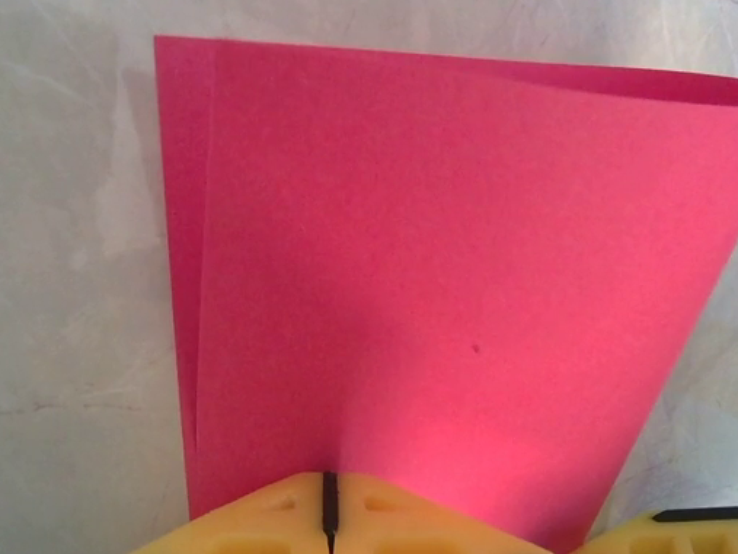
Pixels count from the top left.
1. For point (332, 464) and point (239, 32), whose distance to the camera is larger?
Point (332, 464).
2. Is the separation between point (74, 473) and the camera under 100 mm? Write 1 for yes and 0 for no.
1
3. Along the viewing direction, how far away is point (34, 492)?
67 mm.
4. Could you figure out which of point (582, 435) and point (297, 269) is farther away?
Point (582, 435).
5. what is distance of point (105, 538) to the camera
73 mm.
